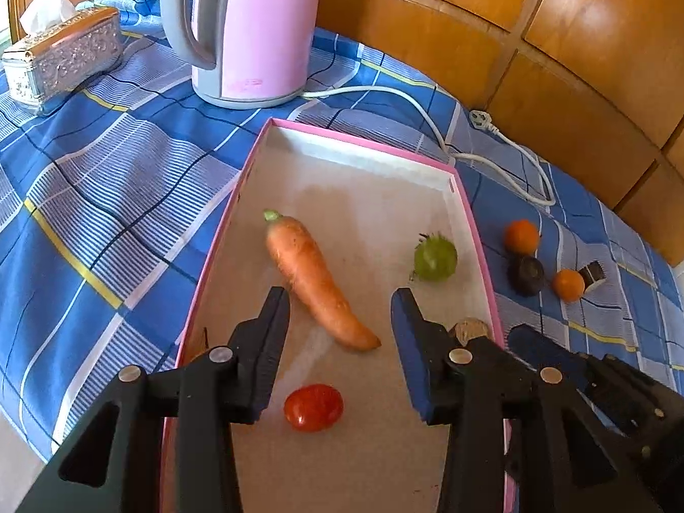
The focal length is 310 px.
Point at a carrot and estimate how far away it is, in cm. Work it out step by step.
Pixel: (311, 271)
Endpoints: (268, 210), (359, 351)
Size in pixels = sqrt((359 - 268)**2 + (351 - 210)**2) = 168 px
Physical size ~ 10.5 cm
Distance from the camera = focal length * physical size / size in pixels = 310 * 10.5 / 168 = 19.4 cm
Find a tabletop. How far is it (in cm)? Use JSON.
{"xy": [87, 215], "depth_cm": 18.3}
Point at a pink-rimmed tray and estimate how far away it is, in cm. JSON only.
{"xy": [357, 146], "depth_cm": 27.7}
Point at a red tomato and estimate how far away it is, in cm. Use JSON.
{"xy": [314, 406], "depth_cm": 12.9}
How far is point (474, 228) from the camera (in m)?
0.239
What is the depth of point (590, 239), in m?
0.340
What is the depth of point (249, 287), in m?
0.185
